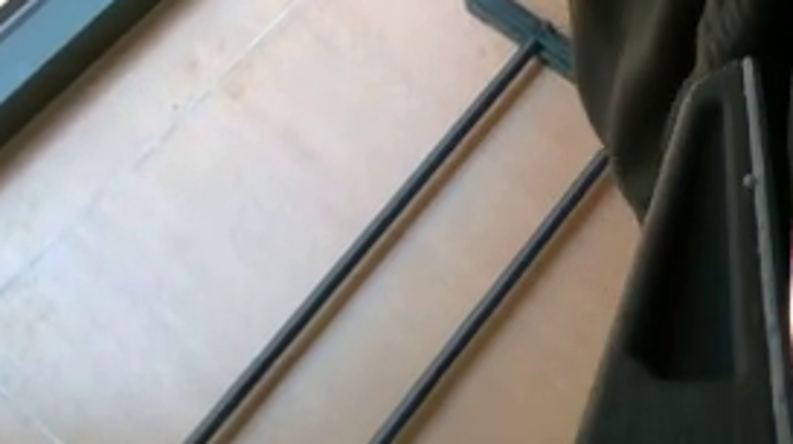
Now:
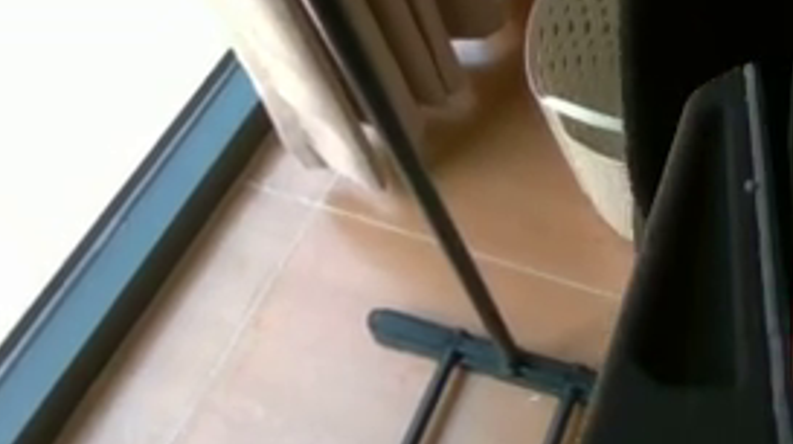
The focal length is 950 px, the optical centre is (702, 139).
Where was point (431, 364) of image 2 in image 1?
[512, 47]
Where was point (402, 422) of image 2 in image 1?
[470, 93]
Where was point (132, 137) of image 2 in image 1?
out of view
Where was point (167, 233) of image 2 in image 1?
out of view
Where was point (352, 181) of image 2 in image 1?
out of view
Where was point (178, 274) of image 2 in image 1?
out of view
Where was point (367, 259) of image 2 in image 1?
out of view
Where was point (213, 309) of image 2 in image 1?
out of view
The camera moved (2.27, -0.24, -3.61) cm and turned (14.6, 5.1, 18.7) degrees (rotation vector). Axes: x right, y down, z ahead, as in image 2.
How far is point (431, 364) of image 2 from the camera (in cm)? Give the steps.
Same point in image 1: (512, 47)
Lens distortion: small
With the camera's turn undone = (512, 47) rotated by (-14.6, -5.1, -18.7) degrees = (439, 370)
Disparity in x = 439 − 431 = 8 px, too small to triangulate
Estimated depth ≈ 121.0 cm
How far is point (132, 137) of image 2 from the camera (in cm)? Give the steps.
Same point in image 1: out of view, so can't triangulate
Estimated depth ≈ 135.3 cm
